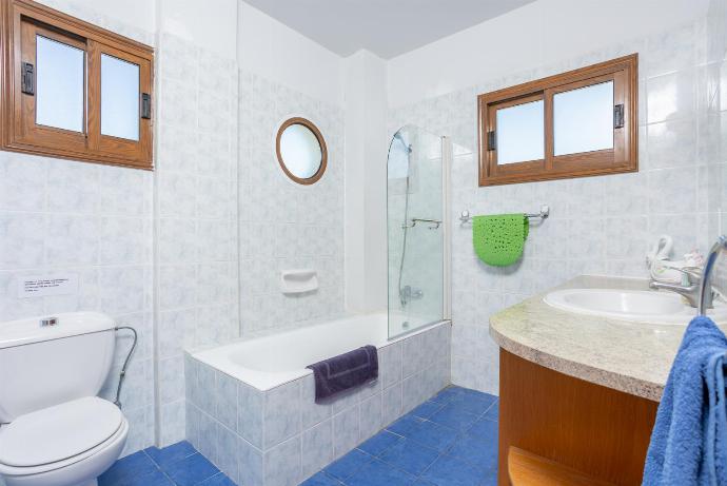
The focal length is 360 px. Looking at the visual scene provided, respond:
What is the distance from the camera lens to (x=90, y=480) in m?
1.32

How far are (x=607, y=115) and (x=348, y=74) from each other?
197 centimetres

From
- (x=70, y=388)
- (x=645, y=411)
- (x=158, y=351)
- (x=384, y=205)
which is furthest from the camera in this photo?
(x=384, y=205)

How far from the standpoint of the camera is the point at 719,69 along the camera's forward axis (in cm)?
155

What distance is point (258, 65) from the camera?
251cm

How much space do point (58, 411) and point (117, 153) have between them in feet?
4.01

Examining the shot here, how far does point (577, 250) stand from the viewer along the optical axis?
2207 millimetres

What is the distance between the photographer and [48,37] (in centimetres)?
169

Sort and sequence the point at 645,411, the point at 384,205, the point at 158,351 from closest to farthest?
the point at 645,411 → the point at 158,351 → the point at 384,205

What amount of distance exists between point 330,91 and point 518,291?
2.17m

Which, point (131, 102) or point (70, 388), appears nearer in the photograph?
point (70, 388)

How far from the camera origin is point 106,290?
1.84 metres

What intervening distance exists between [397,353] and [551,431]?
140 cm

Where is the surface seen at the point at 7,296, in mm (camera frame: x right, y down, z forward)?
(-1542, 233, 1559)

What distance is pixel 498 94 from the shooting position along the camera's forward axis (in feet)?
8.25

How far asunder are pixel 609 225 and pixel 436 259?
111 centimetres

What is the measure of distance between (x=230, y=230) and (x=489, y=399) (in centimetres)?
212

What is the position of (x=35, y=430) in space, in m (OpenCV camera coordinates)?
(-1.23, 0.70, 1.34)

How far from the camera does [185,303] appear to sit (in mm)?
2059

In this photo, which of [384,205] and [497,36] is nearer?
[497,36]

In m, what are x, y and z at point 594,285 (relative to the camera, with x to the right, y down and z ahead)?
(1.18, 0.21, 1.83)

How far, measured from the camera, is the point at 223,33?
220 cm

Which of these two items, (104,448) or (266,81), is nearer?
(104,448)
